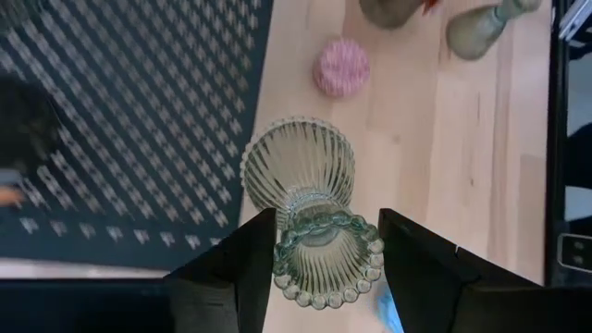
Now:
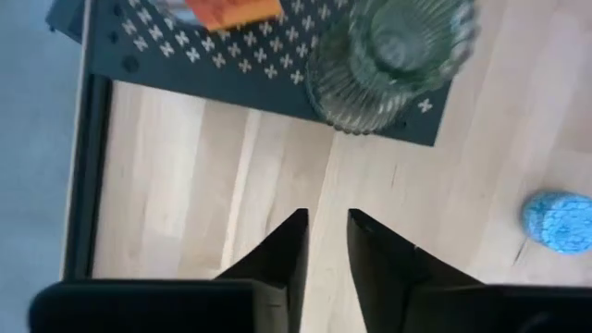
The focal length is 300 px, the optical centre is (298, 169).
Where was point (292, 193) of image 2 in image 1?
hidden
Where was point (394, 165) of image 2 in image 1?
hidden
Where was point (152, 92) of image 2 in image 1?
out of view
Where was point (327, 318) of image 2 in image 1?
out of view
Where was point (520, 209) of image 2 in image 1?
[375, 299]
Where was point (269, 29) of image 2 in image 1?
[58, 186]
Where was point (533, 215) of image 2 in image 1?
[382, 306]
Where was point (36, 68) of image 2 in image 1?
out of view
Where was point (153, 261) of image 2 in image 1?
out of view
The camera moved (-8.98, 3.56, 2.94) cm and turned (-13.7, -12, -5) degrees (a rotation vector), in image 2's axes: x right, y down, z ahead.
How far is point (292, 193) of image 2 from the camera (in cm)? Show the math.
Same point in image 1: hidden, so can't triangulate
Depth: about 33.1 cm
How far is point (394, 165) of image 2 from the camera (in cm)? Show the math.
Same point in image 1: hidden, so can't triangulate
Depth: about 32.5 cm
